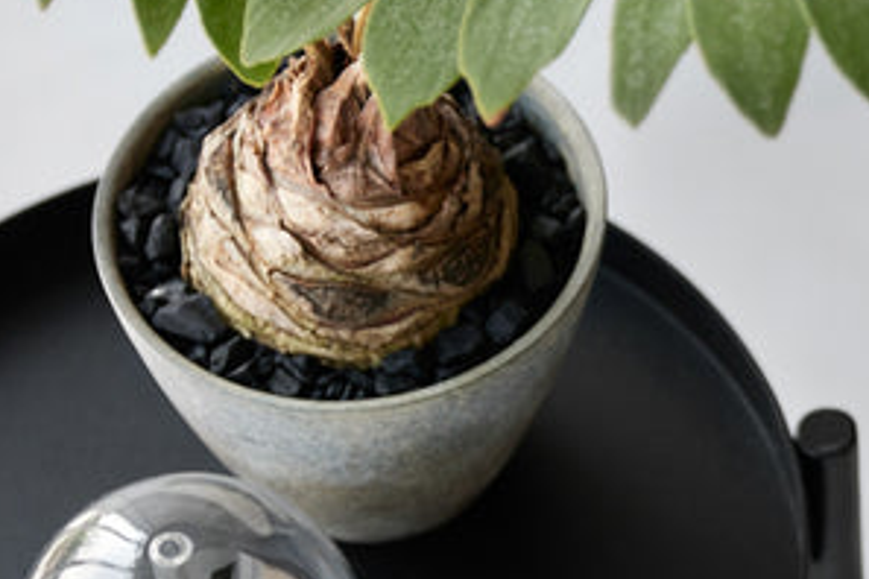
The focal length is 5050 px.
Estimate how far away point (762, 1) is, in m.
1.277
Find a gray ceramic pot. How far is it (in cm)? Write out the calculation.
Pixel: (367, 437)
Edges: (133, 343), (548, 384)
Size in pixels = √((548 − 133)² + (384 − 343)²) = 417 px
True size ≈ 11.2 cm
Depth = focal length × true size ÷ size in pixels = 5050 × 11.2 ÷ 417 = 135.6 cm
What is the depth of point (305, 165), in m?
1.303
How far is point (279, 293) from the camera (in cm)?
131.6
